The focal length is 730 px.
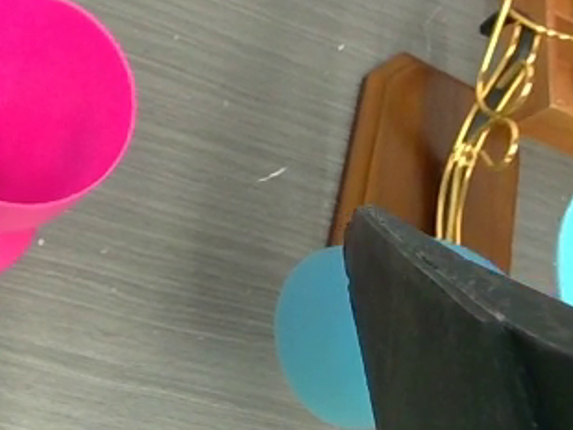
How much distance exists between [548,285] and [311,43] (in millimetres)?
246

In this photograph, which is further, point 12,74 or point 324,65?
point 324,65

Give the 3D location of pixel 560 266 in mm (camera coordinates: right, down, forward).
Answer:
(71, 13, 208)

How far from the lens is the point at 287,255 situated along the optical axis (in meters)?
0.469

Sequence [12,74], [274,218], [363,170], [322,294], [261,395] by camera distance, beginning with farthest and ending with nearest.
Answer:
1. [363,170]
2. [274,218]
3. [261,395]
4. [322,294]
5. [12,74]

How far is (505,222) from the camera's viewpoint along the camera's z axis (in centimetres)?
54.8

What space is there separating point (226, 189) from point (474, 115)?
178 millimetres

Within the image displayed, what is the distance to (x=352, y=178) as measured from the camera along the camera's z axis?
0.503 metres

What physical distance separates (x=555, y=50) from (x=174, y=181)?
368 mm

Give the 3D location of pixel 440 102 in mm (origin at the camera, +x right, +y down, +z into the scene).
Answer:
(114, -85, 560)

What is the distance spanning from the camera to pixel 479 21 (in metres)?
0.619

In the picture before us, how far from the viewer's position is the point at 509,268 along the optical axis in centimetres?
54.0

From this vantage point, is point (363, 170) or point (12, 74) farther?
point (363, 170)

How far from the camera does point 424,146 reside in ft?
1.774

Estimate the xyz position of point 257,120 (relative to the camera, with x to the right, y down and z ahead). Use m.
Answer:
(-0.019, -0.063, 0.486)

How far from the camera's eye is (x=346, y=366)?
1.049 feet

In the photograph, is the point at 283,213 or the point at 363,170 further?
the point at 363,170

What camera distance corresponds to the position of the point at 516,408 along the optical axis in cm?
8.6

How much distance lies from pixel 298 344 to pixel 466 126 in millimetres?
238

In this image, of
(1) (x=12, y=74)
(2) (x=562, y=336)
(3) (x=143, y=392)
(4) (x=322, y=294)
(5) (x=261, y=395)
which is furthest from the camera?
(5) (x=261, y=395)

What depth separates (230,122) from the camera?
0.474m

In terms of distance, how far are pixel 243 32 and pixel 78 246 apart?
7.67 inches

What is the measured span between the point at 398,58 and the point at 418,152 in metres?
0.074
